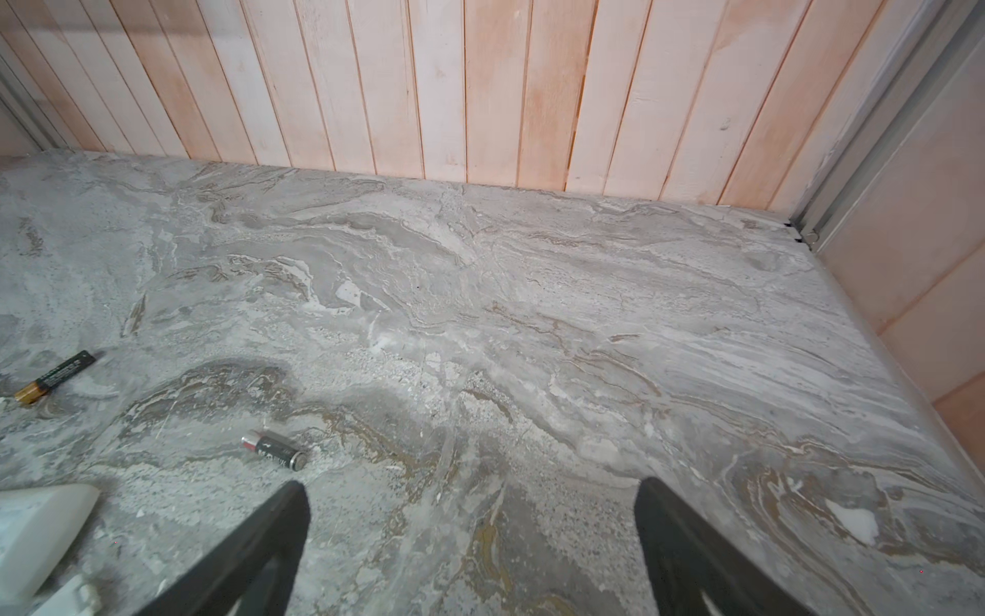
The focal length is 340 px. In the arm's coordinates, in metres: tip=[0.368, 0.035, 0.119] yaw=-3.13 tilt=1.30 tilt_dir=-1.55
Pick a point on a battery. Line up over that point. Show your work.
Battery: at (272, 445)
Going straight down, the gripper lands at: (474, 590)
Gap right in the image ≈ -0.126 m
Gap up in the image ≈ 0.070 m
Image right, in the arm's axes = (cos(yaw), sin(yaw)) = (cos(-3.13), sin(-3.13)) = (-1.000, -0.012)
Image up, in the arm's axes = (-sin(yaw), cos(yaw)) = (0.012, -1.000)
Move = gap right × image right + gap up × image up = -0.126 × (-1.000, -0.012) + 0.070 × (0.012, -1.000) = (0.127, -0.068) m
Target = tip + move = (0.368, 0.035) + (0.127, -0.068) = (0.495, -0.033) m
Length of the move = √(0.127² + (-0.068)²) = 0.144 m
Already lined up (within 0.02 m)? 0.144 ≥ 0.02, so no
